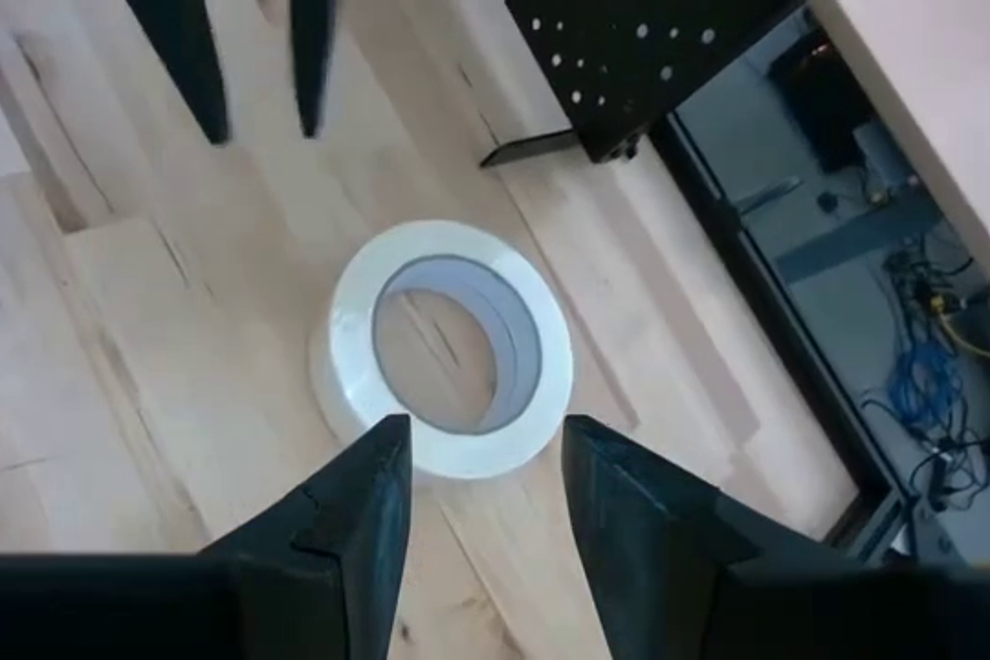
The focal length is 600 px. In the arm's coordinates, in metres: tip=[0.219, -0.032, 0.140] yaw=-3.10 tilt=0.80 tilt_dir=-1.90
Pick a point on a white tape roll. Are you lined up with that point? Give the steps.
White tape roll: at (433, 255)
Where the gripper would land, going straight down: (328, 504)
Error right in the picture ≈ 0.032 m
Error up in the picture ≈ 0.104 m
Picture right, in the arm's axes = (cos(yaw), sin(yaw)) = (cos(-3.10), sin(-3.10)) = (-0.999, -0.042)
Picture up, in the arm's axes = (-sin(yaw), cos(yaw)) = (0.042, -0.999)
Move = error right · picture right + error up · picture up = 0.032 · (-0.999, -0.042) + 0.104 · (0.042, -0.999) = (-0.028, -0.105) m
Goal = tip + move = (0.219, -0.032) + (-0.028, -0.105) = (0.191, -0.137) m
Length of the move = √((-0.028)² + (-0.105)²) = 0.109 m
Lined up (within 0.02 m)? 0.109 ≥ 0.02, so no
